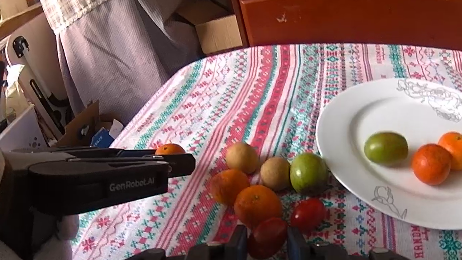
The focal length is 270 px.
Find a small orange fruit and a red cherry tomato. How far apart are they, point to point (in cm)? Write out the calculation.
Small orange fruit: at (454, 142), depth ~ 18.0 cm
Red cherry tomato: at (308, 214), depth ~ 18.1 cm
Offset in the image plane ~ 13.3 cm
Depth offset = 18.1 - 18.0 = 0.1 cm
Straight-line distance = sqrt(offset in the image plane**2 + depth offset**2) = sqrt(13.3**2 + 0.1**2) = 13.3 cm
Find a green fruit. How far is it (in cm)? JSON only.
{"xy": [383, 147], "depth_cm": 19.5}
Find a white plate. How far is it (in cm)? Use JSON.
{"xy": [415, 109], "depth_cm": 25.6}
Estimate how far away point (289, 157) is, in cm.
24.7
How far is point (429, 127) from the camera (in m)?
0.233
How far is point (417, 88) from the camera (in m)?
0.271
